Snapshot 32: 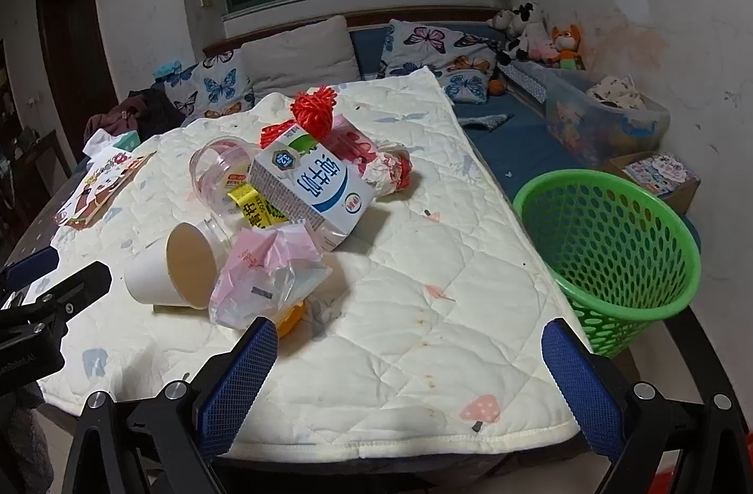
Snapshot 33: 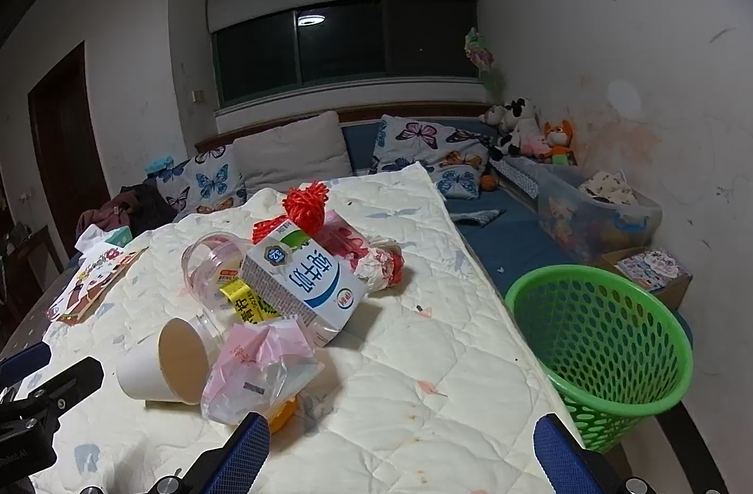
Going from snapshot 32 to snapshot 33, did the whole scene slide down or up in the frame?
down
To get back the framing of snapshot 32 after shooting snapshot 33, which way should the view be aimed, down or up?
down
